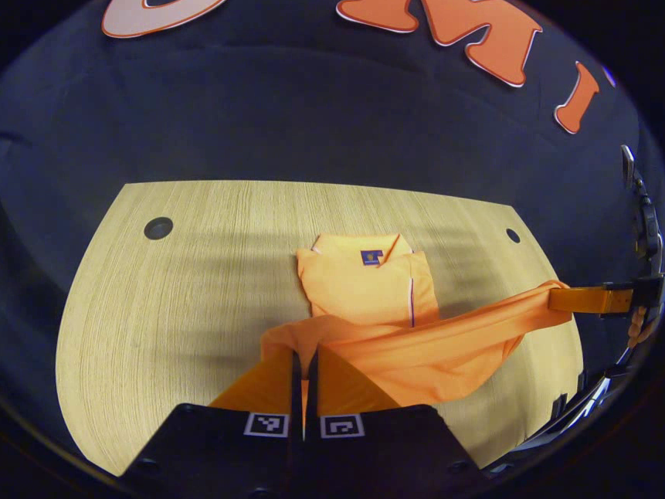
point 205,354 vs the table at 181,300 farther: the table at 181,300
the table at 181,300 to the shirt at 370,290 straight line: 27.7 centimeters
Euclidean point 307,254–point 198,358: 23.5 centimeters
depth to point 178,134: 34.2 centimeters
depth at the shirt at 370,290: 36.2 centimeters
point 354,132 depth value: 40.0 centimeters
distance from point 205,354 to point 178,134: 42.3 centimeters
